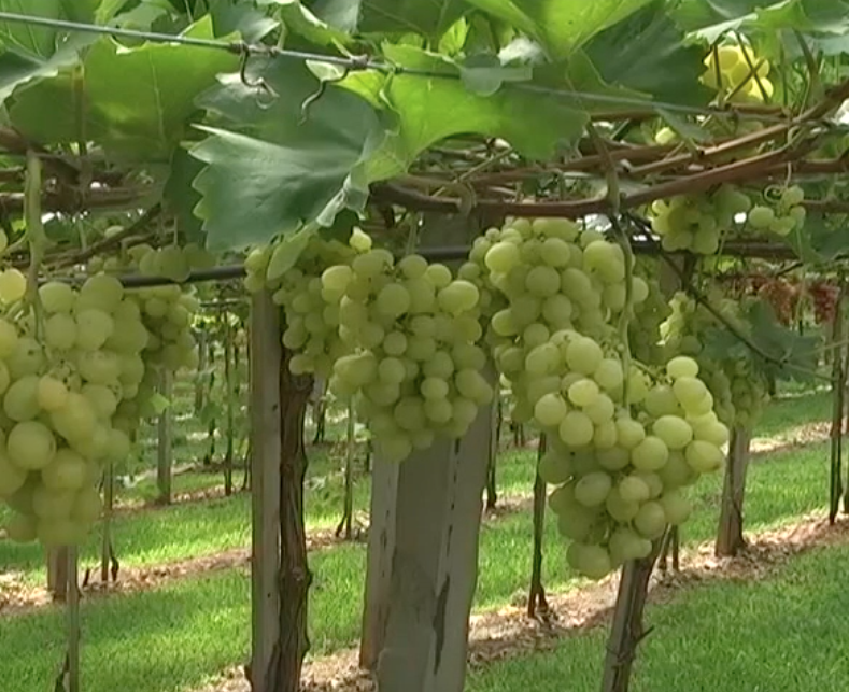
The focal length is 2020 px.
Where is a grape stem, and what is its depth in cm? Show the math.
Location: (625, 251)
Edges: (591, 122), (627, 408)
Size in the image = √((627 - 591)² + (408 - 122)²) = 288 px
Actual size ≈ 26.1 cm
Distance = focal length · actual size / size in the image = 2020 · 26.1 / 288 = 183.1 cm
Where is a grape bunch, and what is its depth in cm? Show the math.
Location: (594, 390)
Edges: (526, 222), (649, 548)
Size in the image = √((649 - 526)² + (548 - 222)²) = 348 px
Actual size ≈ 30.1 cm
Distance = focal length · actual size / size in the image = 2020 · 30.1 / 348 = 174.7 cm
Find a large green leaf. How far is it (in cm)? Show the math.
Location: (462, 110)
Edges: (345, 86), (582, 129)
Size in the image = √((582 - 345)² + (129 - 86)²) = 241 px
Actual size ≈ 19.3 cm
Distance = focal length · actual size / size in the image = 2020 · 19.3 / 241 = 161.8 cm
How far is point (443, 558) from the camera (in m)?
2.416
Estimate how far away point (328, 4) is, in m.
1.706
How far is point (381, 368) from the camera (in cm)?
185.5
